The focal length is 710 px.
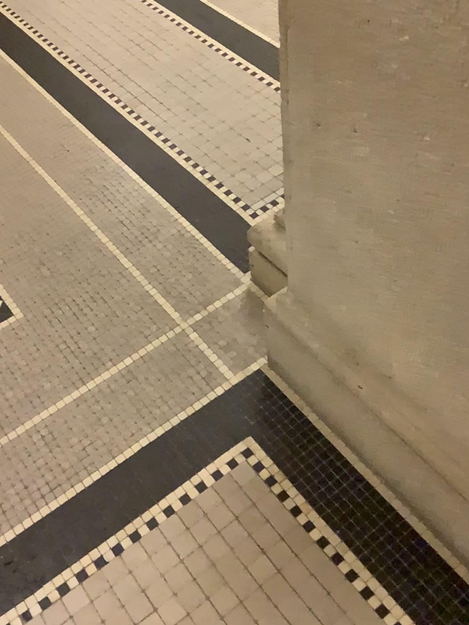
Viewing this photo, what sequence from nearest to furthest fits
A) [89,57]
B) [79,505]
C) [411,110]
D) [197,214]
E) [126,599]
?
[411,110] → [126,599] → [79,505] → [197,214] → [89,57]

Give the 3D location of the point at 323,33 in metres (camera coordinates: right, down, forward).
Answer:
(0.11, -0.35, 0.88)

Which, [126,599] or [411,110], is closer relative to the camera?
[411,110]

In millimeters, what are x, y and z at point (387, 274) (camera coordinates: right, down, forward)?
(228, -57, 1068)

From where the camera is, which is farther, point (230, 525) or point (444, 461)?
point (230, 525)

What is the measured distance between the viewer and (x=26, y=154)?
217 cm

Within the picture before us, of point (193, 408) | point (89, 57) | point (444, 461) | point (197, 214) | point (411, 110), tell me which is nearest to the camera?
point (411, 110)

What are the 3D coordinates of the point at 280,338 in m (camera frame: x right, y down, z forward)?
(0.10, 0.05, 1.50)

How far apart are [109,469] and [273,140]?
1.09m

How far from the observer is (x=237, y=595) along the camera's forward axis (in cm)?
131

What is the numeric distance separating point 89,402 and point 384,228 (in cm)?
86

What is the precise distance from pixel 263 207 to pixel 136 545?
942 millimetres

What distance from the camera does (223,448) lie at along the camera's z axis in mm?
1500

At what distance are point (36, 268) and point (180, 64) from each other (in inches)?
38.9

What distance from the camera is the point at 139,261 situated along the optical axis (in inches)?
73.0

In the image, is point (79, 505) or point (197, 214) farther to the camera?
point (197, 214)

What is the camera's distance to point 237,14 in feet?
8.48

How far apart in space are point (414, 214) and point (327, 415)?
0.63 m

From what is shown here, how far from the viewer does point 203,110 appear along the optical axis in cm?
223

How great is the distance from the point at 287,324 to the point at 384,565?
0.48 m

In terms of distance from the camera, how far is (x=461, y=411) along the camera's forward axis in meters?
1.10

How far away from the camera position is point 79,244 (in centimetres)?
191

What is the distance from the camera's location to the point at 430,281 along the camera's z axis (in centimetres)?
99
